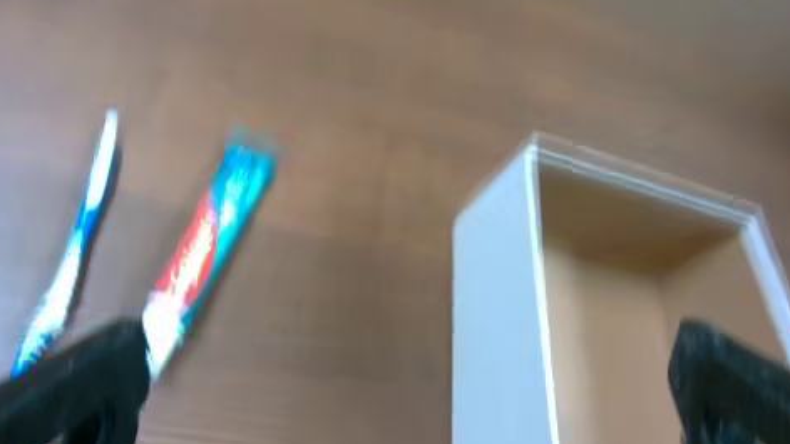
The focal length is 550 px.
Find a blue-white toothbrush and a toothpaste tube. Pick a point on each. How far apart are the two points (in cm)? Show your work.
Blue-white toothbrush: pixel (49, 320), depth ≈ 26.0 cm
Toothpaste tube: pixel (228, 205), depth ≈ 32.3 cm
Offset across the image ≈ 8.3 cm
Depth offset = 32.3 − 26.0 = 6.3 cm
Total distance = √(offset across the image² + depth offset²) = √(8.3² + 6.3²) = 10.4 cm
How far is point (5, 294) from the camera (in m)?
0.266
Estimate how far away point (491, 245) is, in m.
0.327
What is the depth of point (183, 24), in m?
0.405
